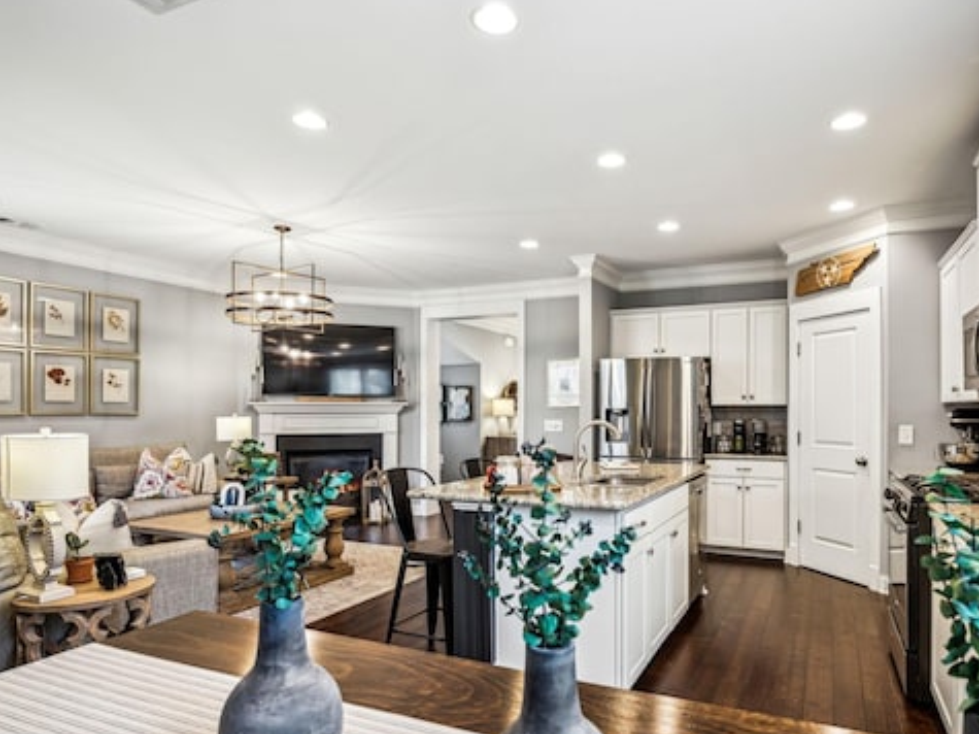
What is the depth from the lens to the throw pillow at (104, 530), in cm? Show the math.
Opposite edges: (108, 499), (107, 553)
Real size parallel to the image plane: about 25.8 cm
Size in the image = sqrt((108 - 107)^2 + (553 - 499)^2) = 54 px
Focal length: about 630 px
Distance = focal length * real size / size in the image = 630 * 25.8 / 54 = 301.0 cm
